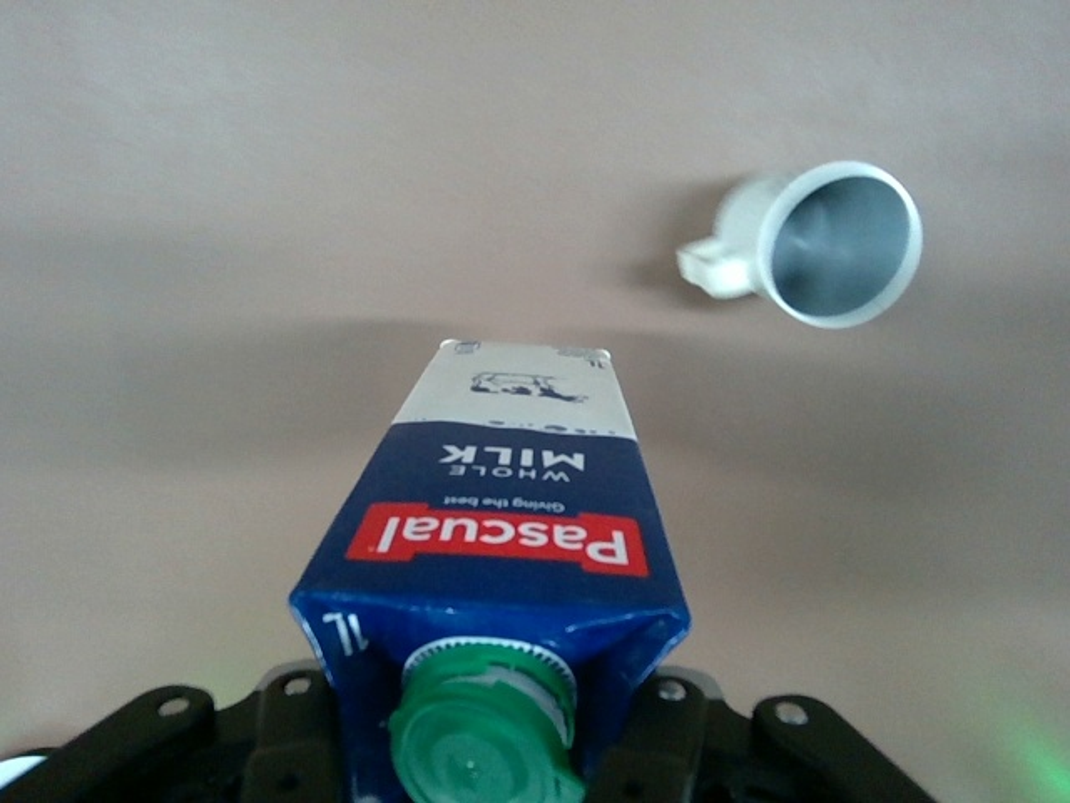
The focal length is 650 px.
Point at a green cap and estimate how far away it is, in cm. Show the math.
Pixel: (487, 733)
Endpoints: (388, 722), (574, 722)
Size in pixels = 574 - 388 = 186 px
Actual size: about 3.1 cm
Depth = focal length * actual size / size in pixels = 650 * 3.1 / 186 = 10.8 cm
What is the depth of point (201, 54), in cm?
37.9
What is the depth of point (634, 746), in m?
0.093
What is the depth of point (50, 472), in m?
0.468
